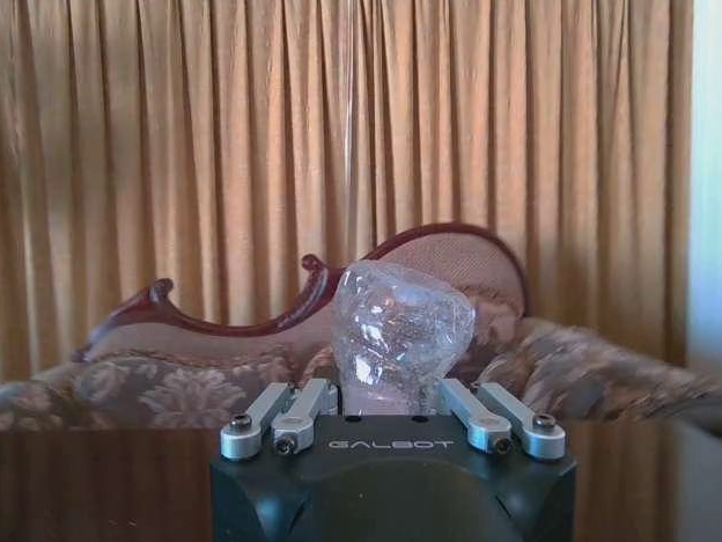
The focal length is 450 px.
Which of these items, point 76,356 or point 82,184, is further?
point 82,184

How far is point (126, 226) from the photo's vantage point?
2.19 meters

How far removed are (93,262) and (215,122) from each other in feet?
3.02

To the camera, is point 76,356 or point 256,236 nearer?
point 76,356

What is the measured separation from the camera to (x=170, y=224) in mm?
2190

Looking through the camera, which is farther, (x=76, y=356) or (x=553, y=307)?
(x=553, y=307)

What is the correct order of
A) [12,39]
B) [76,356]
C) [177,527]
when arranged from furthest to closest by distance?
[12,39]
[76,356]
[177,527]

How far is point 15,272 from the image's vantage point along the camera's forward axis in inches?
85.74

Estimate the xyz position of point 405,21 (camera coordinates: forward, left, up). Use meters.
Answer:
(2.187, -0.216, 1.212)

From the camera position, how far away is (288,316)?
1.69 m

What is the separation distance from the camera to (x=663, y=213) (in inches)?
87.99

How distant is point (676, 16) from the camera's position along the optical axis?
2.20 meters

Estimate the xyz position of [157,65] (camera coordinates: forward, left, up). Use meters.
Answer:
(2.142, 0.975, 0.988)

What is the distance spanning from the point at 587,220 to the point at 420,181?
849 millimetres

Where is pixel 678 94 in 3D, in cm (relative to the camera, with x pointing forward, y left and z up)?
(220.2, -154.0, 85.8)

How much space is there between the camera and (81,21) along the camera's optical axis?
6.934ft

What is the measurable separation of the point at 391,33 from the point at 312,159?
0.72 metres

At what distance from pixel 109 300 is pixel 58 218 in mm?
467

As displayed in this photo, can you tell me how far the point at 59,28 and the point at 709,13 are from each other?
279.0cm

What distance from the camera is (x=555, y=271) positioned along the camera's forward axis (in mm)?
2268

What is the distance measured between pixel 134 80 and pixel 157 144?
0.32 meters

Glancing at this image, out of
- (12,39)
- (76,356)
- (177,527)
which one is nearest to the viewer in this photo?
(177,527)

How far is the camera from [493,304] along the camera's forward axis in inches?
56.46
